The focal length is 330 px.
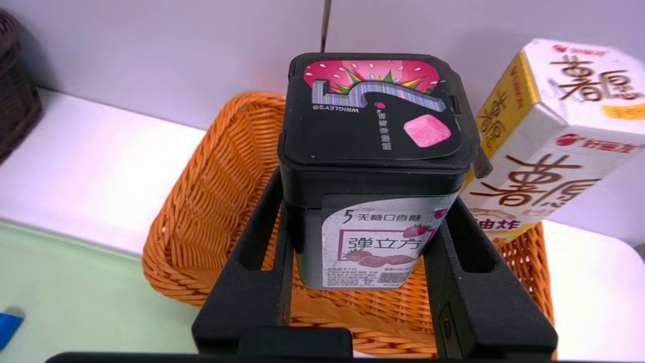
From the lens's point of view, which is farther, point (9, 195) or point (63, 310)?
point (9, 195)

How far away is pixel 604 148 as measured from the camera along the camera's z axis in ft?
0.461

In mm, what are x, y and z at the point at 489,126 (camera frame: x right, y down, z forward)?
(91, -32, 180)

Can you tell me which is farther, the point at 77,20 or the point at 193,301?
the point at 77,20

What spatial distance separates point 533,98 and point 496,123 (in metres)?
0.031

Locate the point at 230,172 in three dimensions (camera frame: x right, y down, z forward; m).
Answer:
(-0.089, -0.010, 0.305)

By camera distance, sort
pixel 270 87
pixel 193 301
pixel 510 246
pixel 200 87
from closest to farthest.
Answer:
1. pixel 193 301
2. pixel 510 246
3. pixel 270 87
4. pixel 200 87

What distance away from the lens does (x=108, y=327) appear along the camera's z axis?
10.53 inches

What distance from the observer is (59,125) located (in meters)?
0.373

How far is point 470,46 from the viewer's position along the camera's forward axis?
0.237 metres

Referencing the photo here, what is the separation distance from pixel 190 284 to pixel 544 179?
21.7 cm

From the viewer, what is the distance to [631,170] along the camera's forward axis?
0.297 metres

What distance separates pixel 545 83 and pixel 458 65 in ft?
0.386

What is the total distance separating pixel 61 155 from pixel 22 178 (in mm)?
40

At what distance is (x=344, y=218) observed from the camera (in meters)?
0.081

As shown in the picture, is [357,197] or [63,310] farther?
[63,310]

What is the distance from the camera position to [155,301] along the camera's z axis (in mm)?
282

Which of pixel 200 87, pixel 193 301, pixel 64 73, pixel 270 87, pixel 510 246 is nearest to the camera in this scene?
pixel 193 301

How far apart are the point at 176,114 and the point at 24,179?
162mm

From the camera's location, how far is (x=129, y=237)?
12.31 inches

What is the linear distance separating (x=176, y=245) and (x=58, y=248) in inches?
5.80

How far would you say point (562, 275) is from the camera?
0.347 meters

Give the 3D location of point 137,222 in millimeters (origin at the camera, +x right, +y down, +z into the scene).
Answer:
(-186, 38, 323)
